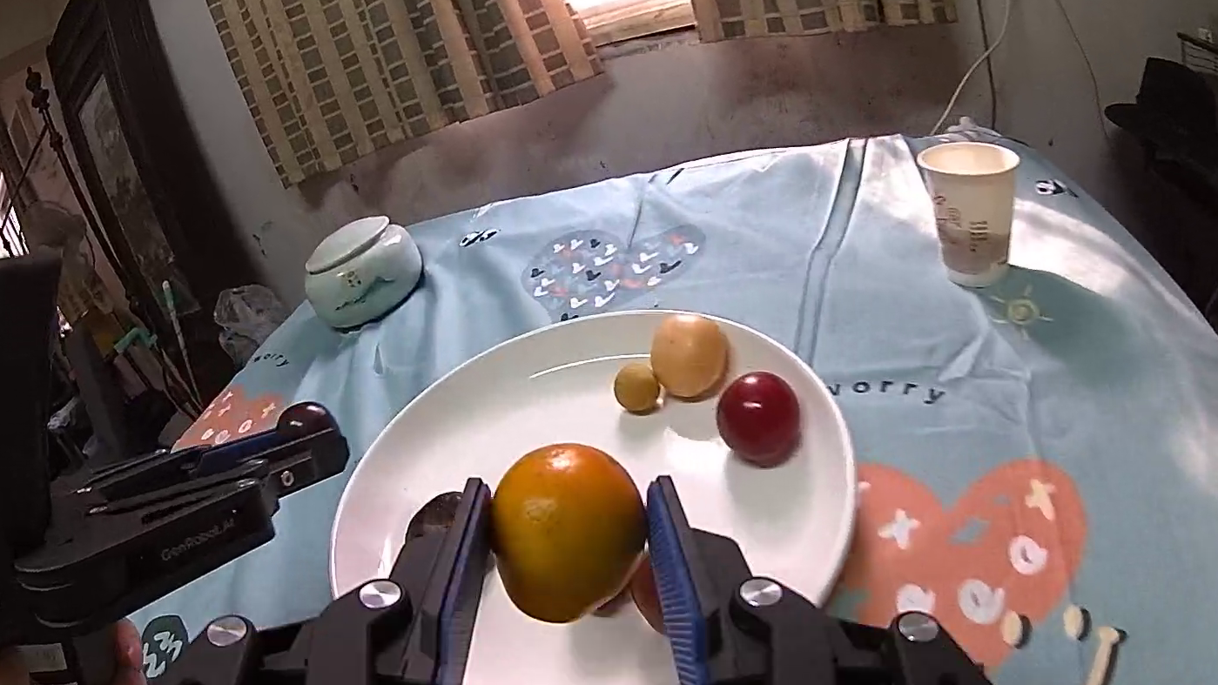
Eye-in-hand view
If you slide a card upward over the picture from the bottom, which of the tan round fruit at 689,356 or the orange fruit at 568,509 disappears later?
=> the tan round fruit
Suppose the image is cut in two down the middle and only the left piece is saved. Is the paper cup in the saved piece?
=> no
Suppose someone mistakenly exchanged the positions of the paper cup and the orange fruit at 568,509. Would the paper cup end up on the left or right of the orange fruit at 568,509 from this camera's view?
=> left
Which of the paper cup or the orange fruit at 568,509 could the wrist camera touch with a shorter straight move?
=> the orange fruit
